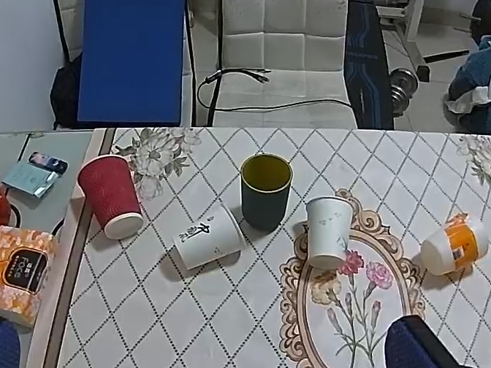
If something were placed exactly halfway between the white printed cup near [208, 238] and the red ribbed cup near [109, 197], would it appear to the right of the white printed cup near [208, 238]?

no

Which way should the camera pan to bring the white flowered cup near [325, 231] to the centre of the view, right or left?

right

So that the arms' paths don't cross, which object should the left-hand arm in the image handle, the orange-and-white cup near [454, 243] or the dark green cup near [264, 192]?

the dark green cup

Is it wrong to say the orange-and-white cup near [454, 243] isn't to the right of the white printed cup near [208, 238]?

yes

If the camera image is displayed rotated a half-turn, which side, left or right, would the red ribbed cup near [109, 197] be on relative to the white flowered cup near [325, 231]?

right

